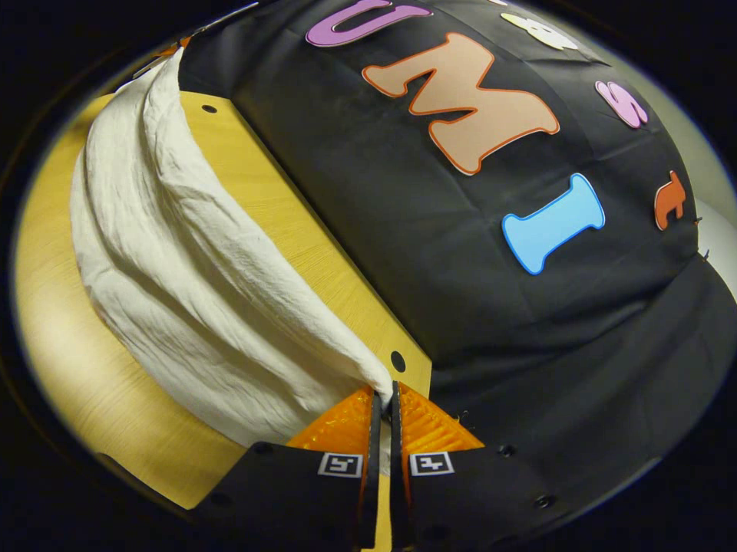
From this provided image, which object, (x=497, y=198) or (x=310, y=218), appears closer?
(x=497, y=198)

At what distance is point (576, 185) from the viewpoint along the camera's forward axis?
36.1 centimetres

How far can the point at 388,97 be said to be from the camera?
374 millimetres

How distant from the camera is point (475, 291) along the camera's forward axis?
522mm

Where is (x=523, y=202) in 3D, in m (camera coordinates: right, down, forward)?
(0.318, -0.177, 0.415)

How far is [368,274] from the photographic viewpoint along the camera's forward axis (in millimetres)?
610

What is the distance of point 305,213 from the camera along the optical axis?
0.569 m

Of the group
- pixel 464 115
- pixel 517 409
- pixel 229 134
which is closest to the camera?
pixel 464 115

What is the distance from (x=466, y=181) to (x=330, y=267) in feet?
1.161

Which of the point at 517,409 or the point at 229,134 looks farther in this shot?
the point at 517,409

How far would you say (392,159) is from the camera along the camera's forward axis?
1.473 feet

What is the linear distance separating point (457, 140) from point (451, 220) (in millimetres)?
190

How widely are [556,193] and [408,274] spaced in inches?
16.08

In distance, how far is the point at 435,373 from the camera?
66.4cm

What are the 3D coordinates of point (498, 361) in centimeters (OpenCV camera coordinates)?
(38.1, 28.6, 61.2)

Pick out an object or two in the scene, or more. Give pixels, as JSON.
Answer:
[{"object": "trousers", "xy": [199, 291]}, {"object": "table", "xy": [84, 383]}]

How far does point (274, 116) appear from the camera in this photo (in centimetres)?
46.5

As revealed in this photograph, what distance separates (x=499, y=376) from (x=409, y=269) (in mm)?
484
